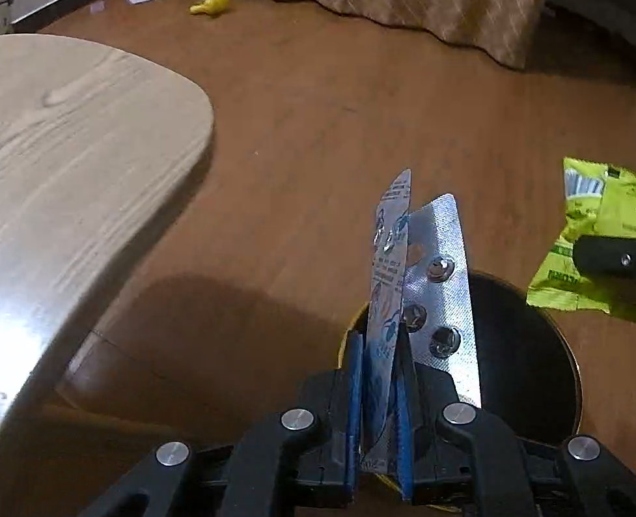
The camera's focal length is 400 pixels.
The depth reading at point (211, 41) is 4.1 feet.
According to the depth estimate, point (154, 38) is 4.2 feet from the camera.
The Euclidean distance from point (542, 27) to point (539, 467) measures 8.7 feet.
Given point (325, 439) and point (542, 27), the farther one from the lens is point (542, 27).
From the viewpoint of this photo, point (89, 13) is 4.9 feet away.
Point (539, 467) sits 0.2 feet from the camera.
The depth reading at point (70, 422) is 0.9 feet.
